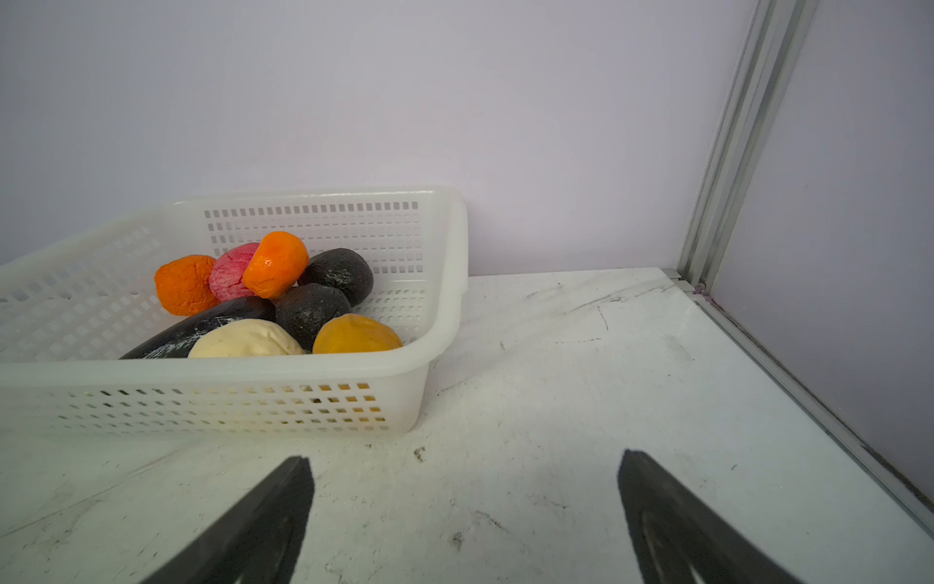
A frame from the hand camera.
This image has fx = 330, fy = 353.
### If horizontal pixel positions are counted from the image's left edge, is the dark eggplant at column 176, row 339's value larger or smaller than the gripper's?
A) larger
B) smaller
B) smaller

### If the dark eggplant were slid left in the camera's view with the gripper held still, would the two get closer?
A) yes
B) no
B) no

